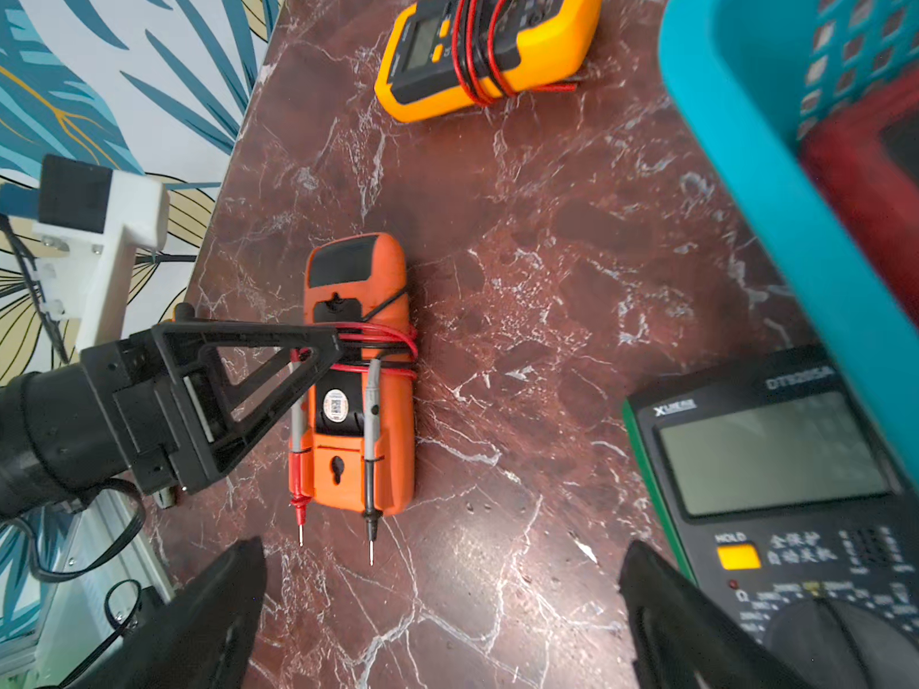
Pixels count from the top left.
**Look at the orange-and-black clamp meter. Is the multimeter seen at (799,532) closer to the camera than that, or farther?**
closer

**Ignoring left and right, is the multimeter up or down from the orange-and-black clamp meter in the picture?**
down

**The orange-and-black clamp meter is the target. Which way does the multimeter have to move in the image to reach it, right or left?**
left

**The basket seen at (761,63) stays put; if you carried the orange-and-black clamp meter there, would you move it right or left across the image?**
right

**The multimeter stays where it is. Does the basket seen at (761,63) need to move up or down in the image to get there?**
down

